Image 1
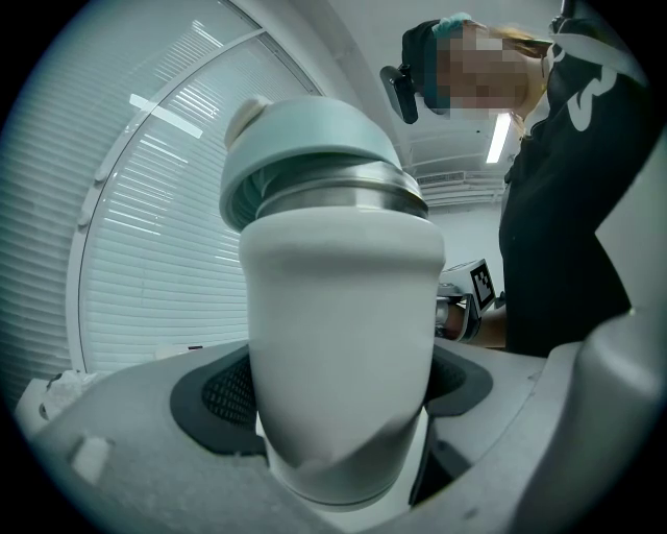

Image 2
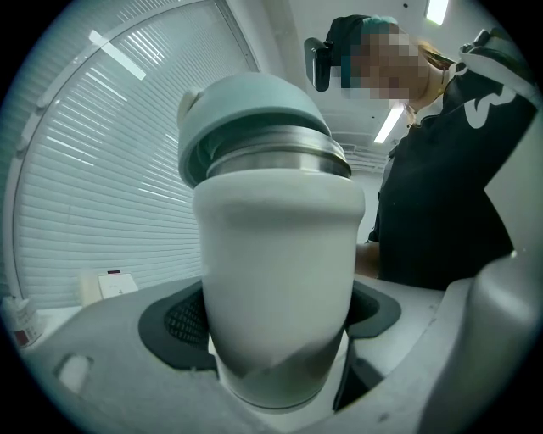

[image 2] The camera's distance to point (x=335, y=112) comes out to 2.02 meters.
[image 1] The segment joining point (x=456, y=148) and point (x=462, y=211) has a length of 1.25 meters.
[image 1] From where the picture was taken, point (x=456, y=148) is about 1.94 meters away.
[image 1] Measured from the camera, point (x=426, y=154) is 2.25 meters away.
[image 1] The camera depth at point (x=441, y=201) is 2.51 meters.
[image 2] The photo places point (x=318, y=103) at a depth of 1.91 meters.
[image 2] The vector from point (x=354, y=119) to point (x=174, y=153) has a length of 3.22 meters.
